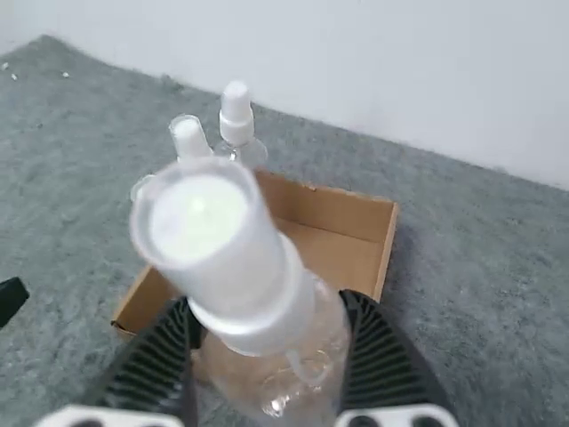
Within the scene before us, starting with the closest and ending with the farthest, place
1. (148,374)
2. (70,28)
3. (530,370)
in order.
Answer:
(148,374), (530,370), (70,28)

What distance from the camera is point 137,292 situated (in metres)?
0.265

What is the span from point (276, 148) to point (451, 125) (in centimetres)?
18.1

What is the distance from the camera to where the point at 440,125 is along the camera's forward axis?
1.337ft

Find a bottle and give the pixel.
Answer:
(221,254)

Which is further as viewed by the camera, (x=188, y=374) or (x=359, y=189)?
(x=359, y=189)

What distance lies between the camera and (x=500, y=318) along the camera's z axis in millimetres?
301

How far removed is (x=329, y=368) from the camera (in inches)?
4.32

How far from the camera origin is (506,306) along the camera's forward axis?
0.307 meters

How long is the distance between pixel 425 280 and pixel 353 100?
0.213m

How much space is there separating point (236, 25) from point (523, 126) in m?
0.308

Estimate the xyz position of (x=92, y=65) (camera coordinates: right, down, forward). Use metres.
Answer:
(-0.282, -0.210, 0.568)

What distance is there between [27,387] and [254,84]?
0.371 m

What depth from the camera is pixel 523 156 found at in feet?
1.276

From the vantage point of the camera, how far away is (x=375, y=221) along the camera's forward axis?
1.078ft

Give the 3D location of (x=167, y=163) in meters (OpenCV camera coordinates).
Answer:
(-0.132, -0.054, 0.424)

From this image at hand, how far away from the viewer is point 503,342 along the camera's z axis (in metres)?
0.289

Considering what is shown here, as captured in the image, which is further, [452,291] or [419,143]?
[419,143]
